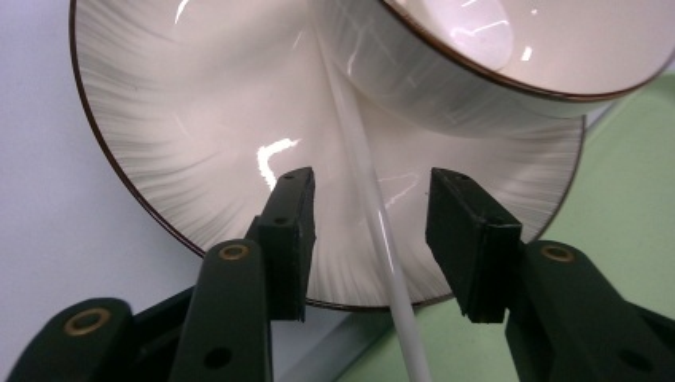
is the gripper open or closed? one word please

open

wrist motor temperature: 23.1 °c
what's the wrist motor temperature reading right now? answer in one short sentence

the wrist motor temperature is 23.1 °c.

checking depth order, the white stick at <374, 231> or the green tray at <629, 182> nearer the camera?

the white stick

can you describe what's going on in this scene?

two black gripper fingers are spread apart on either side of a thin white stick. behind them is a shiny white plate with a dark brown rim, and a matching bowl sits at the upper right. the surface is pale on the left and light green on the right.

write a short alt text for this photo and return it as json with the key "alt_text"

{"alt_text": "a black robot gripper over a white stick, with a dark-rimmed white plate and bowl behind it"}

